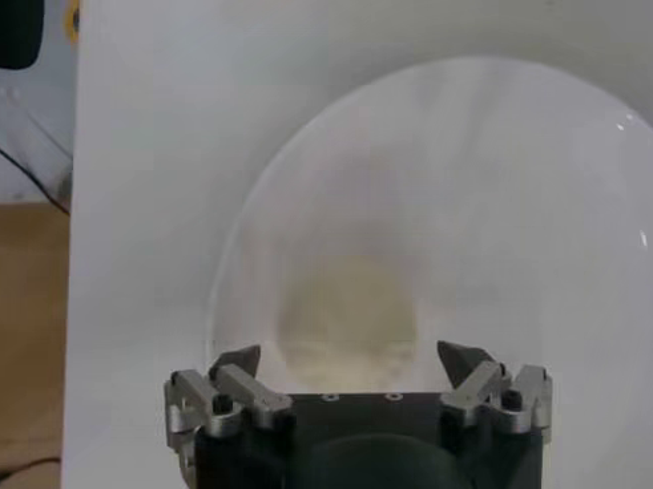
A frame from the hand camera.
What's the depth of point <404, 206> in this frame? Round it.
25 cm
50 cm — is point <341, 358> closer than that to the camera? Reply YES or NO.
YES
Given point <604, 60> and point <249, 465>, return the one closer to the camera.
point <249, 465>
Guess how far point <468, 51> is from the lens. Round it.
26 cm
Can you estimate how far point <404, 206> is from point <604, 60>? Round it.
16 cm
